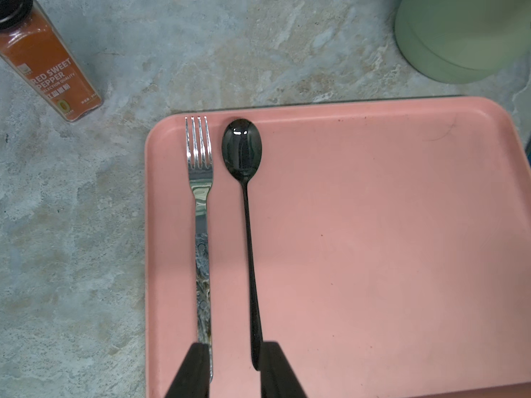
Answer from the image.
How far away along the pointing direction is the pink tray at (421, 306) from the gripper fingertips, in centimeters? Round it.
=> 10
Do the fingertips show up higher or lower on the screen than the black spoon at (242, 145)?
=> Lower
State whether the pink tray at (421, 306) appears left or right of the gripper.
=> right
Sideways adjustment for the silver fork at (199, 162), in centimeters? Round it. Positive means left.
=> +4
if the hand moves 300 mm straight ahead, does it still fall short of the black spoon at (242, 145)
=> Nope
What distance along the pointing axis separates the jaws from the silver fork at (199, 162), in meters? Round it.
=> 0.17
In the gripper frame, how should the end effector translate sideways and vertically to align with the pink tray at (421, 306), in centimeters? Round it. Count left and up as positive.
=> (-17, -8)
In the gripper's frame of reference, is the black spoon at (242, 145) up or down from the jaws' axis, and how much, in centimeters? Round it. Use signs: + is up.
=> +4
